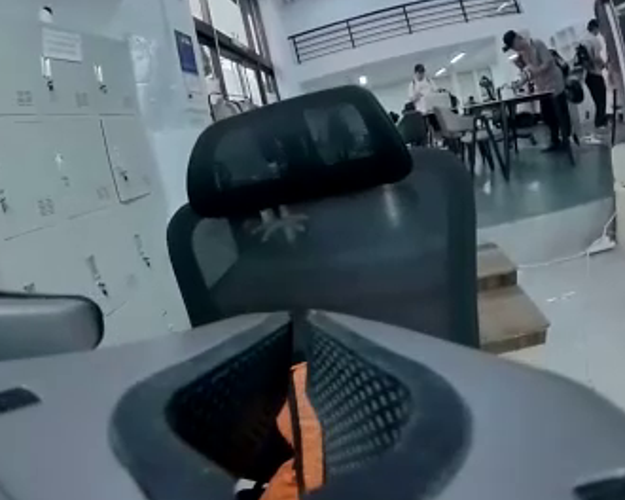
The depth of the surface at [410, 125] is 3.65m.
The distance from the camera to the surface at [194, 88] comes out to 2.45m.
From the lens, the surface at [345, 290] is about 0.48m away.
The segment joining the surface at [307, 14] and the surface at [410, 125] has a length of 2.81m.
